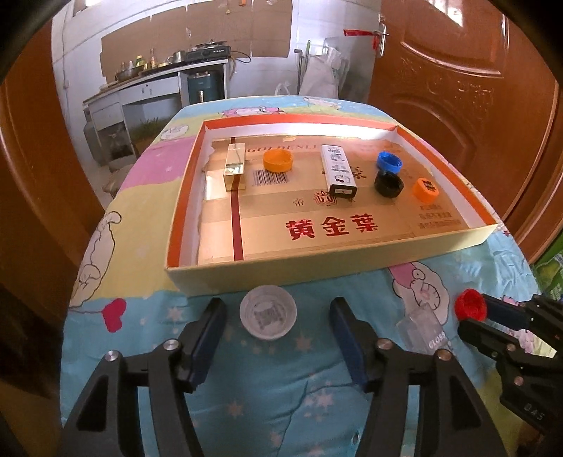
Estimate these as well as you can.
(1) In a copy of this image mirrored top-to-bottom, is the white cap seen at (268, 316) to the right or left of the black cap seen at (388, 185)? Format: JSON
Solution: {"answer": "left"}
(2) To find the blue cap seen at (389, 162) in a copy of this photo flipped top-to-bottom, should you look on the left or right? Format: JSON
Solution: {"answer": "right"}
